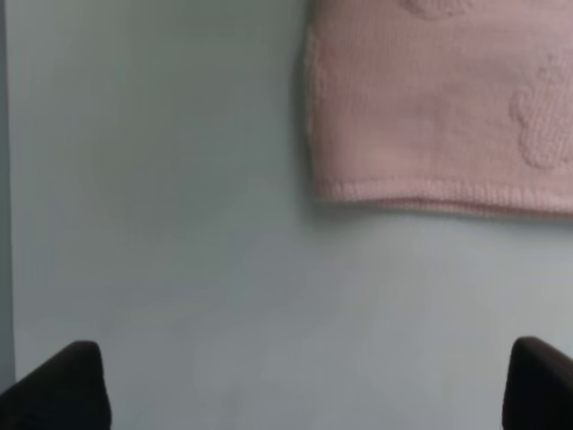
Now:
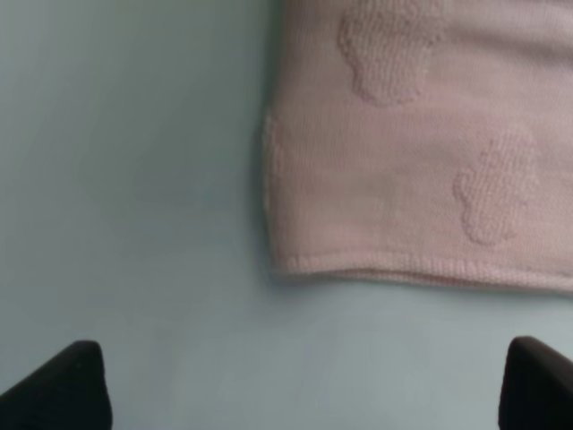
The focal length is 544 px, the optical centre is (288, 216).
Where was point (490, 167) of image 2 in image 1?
[549, 83]
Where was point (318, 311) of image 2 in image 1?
[363, 244]
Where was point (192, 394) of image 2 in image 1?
[236, 329]
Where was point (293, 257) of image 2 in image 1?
[337, 183]
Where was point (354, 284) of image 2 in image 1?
[402, 215]
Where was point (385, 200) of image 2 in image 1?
[435, 122]
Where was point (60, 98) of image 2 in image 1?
[99, 25]
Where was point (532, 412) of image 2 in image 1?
on the gripper
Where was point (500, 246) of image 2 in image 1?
[560, 171]
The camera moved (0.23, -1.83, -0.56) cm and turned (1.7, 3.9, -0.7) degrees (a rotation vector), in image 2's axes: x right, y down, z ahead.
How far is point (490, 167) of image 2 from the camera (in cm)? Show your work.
Same point in image 1: (549, 83)
Lens distortion: small
Without the rotation = (549, 83) rotated by (-1.7, -3.9, 0.7) degrees = (505, 106)
Parallax in y = 106 − 167 = -61 px
Pixels from centre = 106 − 216 = -110 px
Depth = (focal length × move down − pixels from centre × move ahead) / parallax = (544 × (-1.83) − (-110) × (-0.56)) / (-61) = (-995.52 − 61.6) / (-61) = -1057.12 / (-61) = 17.3 cm
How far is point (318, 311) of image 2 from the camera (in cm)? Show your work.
Same point in image 1: (363, 244)
Lens distortion: small
Without the rotation = (363, 244) rotated by (-1.7, -3.9, 0.7) degrees = (325, 261)
Parallax in y = 261 − 311 = -50 px
Pixels from centre = 261 − 216 = 45 px
Depth = (focal length × move down − pixels from centre × move ahead) / parallax = (544 × (-1.83) − 45 × (-0.56)) / (-50) = (-995.52 − (-25.2)) / (-50) = -970.32 / (-50) = 19.4 cm
